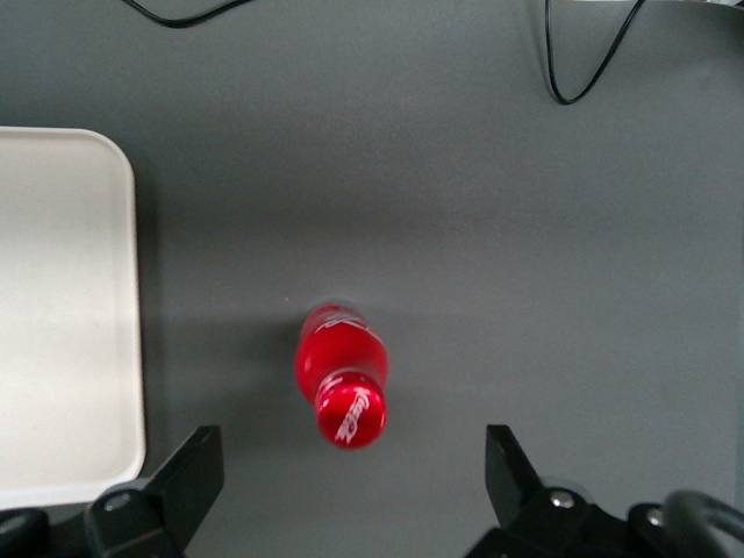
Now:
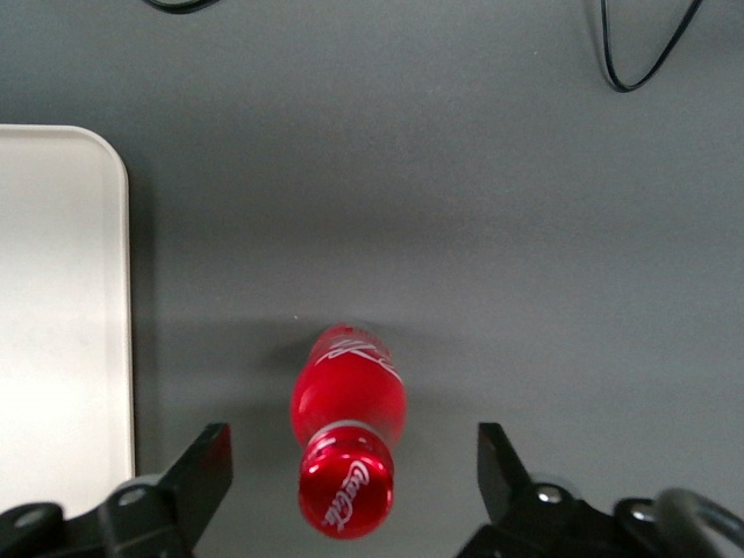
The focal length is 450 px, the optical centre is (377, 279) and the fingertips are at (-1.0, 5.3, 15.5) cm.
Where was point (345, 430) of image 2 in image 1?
[347, 373]
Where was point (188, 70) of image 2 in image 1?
[186, 78]
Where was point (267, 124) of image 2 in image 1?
[259, 129]
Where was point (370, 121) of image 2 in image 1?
[350, 127]
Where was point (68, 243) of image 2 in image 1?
[79, 234]
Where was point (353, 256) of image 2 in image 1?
[337, 246]
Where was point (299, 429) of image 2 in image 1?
[304, 384]
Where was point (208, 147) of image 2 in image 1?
[206, 148]
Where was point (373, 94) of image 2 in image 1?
[352, 103]
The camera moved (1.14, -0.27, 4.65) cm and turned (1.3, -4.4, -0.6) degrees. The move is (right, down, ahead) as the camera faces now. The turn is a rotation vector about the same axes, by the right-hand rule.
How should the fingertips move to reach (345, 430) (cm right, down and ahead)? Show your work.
Same point in image 1: (347, 373)
Lens distortion: small
Corrected for the turn = (347, 373) rotated by (-1.3, 4.4, 0.6) degrees = (381, 383)
Parallax in y = 383 - 430 = -47 px
Pixels from centre = 383 - 279 = 104 px
Depth = (focal length × move down - pixels from centre × move ahead) / parallax = (450 × (-0.27) - 104 × 4.65) / (-47) = (-121.5 - 483.6) / (-47) = -605.1 / (-47) = 12.9 cm
Right of the camera = (x - centre x) × depth / focal length = (345 - 377) × 12.9 / 450 = -0.9 cm
Down from the camera = (y - centre y) × depth / focal length = (430 - 279) × 12.9 / 450 = 4.3 cm
From the fingertips = (right, down, depth) - fingertips = (-0.9, 4.3, 12.9) - (-1.0, 5.3, 15.5) = (0.1, -1.0, -2.6) cm
Would closing now pinch that exact spot? maybe
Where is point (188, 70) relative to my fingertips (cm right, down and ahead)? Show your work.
Same point in image 1: (186, 78)
Lens distortion: small
Corrected for the turn = (186, 78) rotated by (-1.3, 4.4, 0.6) degrees = (229, 94)
Parallax in x = 229 - 188 = 41 px
Pixels from centre = 229 - 377 = -148 px
Depth = (focal length × move right - pixels from centre × move ahead) / parallax = (450 × 1.14 - (-148) × 4.65) / 41 = (513 - (-688.2)) / 41 = 1201.2 / 41 = 29.3 cm
Right of the camera ≈ -12.4 cm
Down from the camera ≈ -13.8 cm
From the fingertips = (right, down, depth) - fingertips = (-12.4, -13.8, 29.3) - (-1.0, 5.3, 15.5) = (-11.4, -19.1, 13.8) cm
Would closing now pinch that exact spot? no
